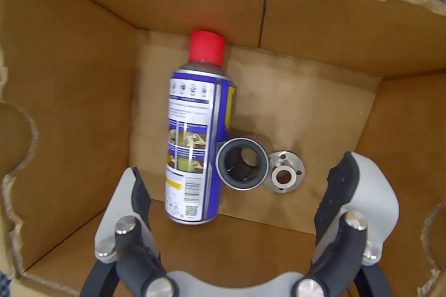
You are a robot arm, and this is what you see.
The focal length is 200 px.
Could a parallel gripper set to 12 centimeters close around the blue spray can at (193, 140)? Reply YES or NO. YES.
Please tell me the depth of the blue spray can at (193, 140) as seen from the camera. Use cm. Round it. Somewhere near 18 centimeters.
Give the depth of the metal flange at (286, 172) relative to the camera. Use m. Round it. It's roughly 0.24 meters from the lens.
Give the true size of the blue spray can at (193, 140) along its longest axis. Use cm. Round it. Approximately 19 centimeters.
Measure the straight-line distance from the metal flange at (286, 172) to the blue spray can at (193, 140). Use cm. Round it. Just about 12 centimeters.
